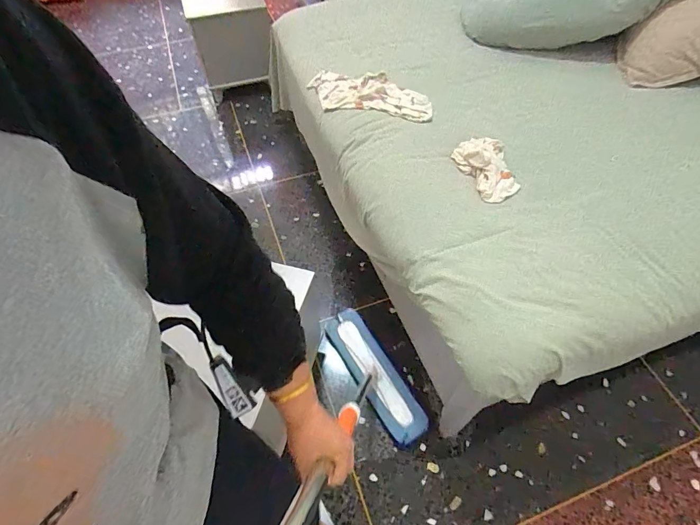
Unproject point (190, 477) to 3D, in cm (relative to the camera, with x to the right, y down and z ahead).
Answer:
(-15.3, 20.7, 37.0)

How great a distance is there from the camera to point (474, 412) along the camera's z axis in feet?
3.65

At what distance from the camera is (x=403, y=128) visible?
1.11m

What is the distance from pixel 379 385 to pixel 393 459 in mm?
207

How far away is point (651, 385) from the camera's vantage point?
1.18m

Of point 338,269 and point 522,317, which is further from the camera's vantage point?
point 338,269

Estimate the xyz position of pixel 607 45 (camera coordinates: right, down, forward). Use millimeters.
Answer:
(830, -699, 1238)

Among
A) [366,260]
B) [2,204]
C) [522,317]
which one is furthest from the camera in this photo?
[366,260]

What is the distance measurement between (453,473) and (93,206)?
1127 millimetres

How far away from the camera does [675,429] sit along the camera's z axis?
3.623 feet

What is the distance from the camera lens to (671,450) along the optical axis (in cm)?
107.8

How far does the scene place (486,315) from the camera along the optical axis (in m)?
0.77

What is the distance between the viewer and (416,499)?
1033 millimetres

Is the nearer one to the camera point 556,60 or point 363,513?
point 363,513

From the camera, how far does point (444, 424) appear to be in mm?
1119

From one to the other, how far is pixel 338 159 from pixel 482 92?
1.884ft

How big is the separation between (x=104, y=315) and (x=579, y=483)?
4.178 ft

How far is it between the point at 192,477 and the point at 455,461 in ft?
2.94

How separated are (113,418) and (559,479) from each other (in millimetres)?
1217

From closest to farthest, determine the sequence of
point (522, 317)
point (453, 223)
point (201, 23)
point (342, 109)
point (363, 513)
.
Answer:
point (522, 317) → point (453, 223) → point (363, 513) → point (342, 109) → point (201, 23)

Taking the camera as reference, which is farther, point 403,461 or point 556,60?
point 556,60

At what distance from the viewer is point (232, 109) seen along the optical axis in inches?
74.64

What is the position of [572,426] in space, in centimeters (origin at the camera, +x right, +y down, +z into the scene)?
(65.6, 48.1, 113.0)
